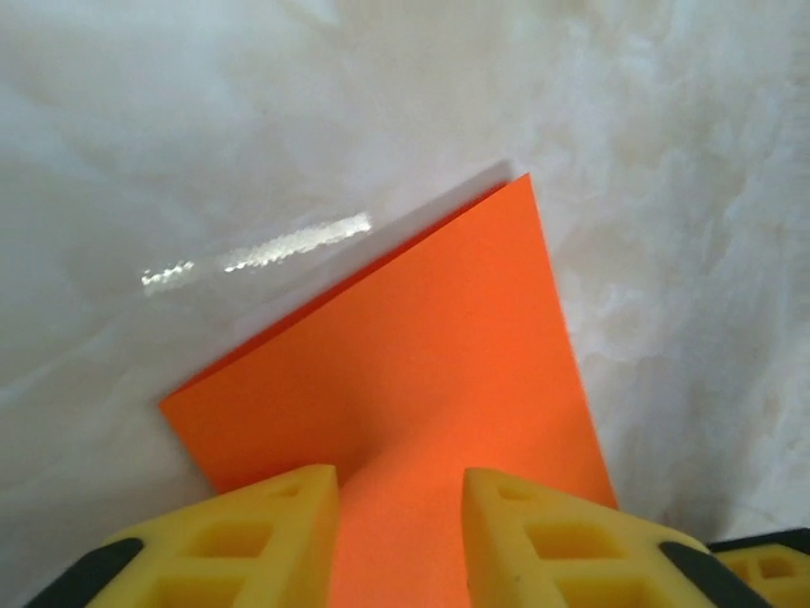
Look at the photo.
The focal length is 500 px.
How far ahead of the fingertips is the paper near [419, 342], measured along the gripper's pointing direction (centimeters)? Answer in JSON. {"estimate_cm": 2.8}
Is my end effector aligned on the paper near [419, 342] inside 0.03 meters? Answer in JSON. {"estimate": true}
